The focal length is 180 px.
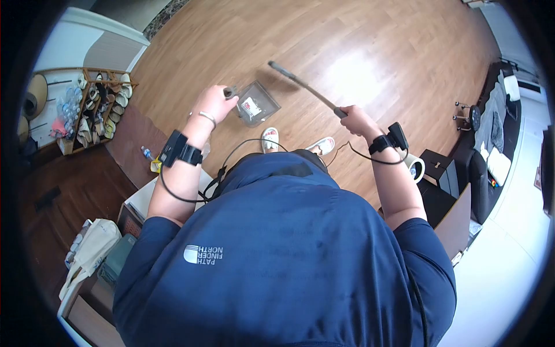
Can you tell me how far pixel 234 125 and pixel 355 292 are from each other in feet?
4.251

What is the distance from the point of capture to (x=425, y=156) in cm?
143.9

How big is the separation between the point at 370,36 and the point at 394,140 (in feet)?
4.743

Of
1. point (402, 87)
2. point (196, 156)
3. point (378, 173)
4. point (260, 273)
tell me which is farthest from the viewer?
point (402, 87)

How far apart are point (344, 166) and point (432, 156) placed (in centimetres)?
109.0

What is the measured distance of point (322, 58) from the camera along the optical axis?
118.8 centimetres

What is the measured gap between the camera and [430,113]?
137.8 cm

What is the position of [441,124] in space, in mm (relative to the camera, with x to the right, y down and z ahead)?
(1878, -551, 1453)

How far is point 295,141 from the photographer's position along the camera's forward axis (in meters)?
1.375

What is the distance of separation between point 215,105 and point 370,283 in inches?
16.05

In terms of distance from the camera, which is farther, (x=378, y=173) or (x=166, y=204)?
(x=378, y=173)

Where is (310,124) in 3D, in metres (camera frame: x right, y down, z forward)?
(0.191, -0.353, 1.337)

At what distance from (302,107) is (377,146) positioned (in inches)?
38.94

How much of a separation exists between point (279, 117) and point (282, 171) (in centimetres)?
103.3

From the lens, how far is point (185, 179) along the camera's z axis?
30.9 cm

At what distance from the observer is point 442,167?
1.213 meters

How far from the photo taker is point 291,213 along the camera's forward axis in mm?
204

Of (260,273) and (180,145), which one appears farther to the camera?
(180,145)

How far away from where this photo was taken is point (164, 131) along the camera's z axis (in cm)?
124.0

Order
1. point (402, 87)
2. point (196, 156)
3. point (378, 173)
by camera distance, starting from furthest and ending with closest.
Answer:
point (402, 87) > point (378, 173) > point (196, 156)

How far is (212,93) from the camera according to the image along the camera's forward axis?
0.340 meters

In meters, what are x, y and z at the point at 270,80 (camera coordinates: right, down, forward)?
(-0.108, -0.650, 1.167)
